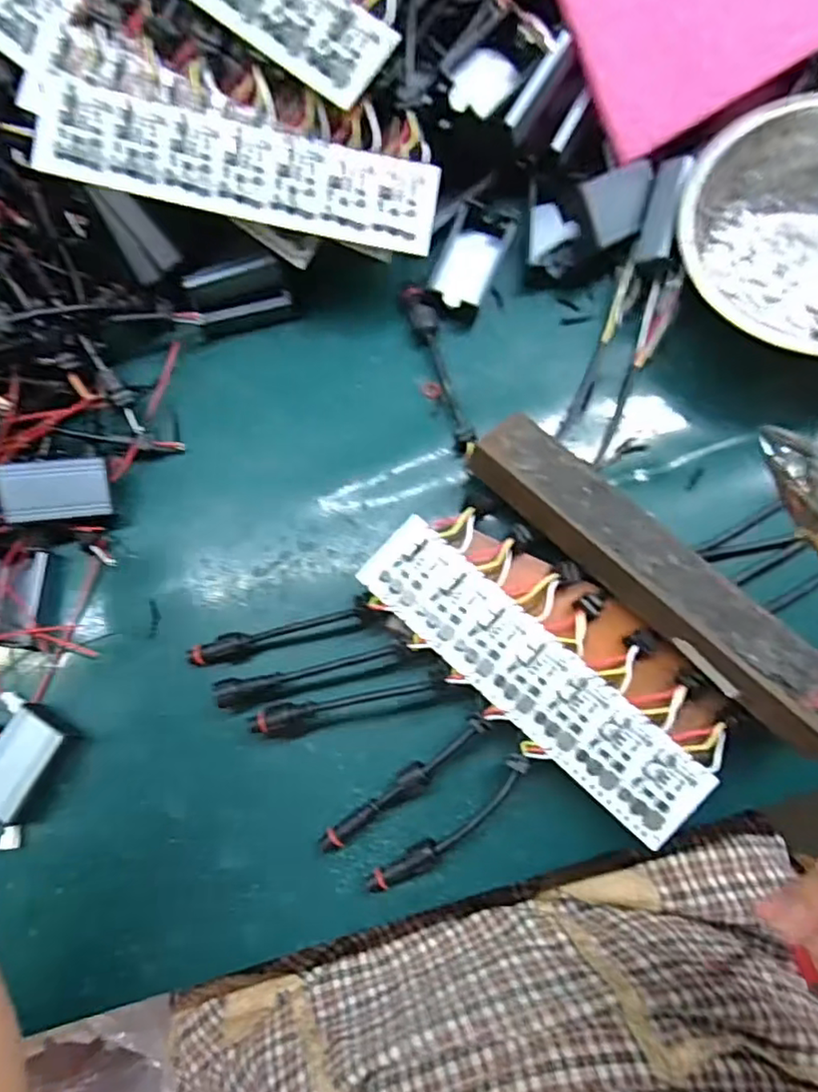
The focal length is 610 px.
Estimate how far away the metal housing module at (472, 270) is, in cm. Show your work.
Endpoints: (496, 204), (444, 317)
Physical size ~ 6.4 cm
Size in pixels = sqrt((496 - 444)**2 + (317 - 204)**2) = 124 px
Depth = focal length * physical size / size in pixels = 610 * 6.4 / 124 = 31.5 cm
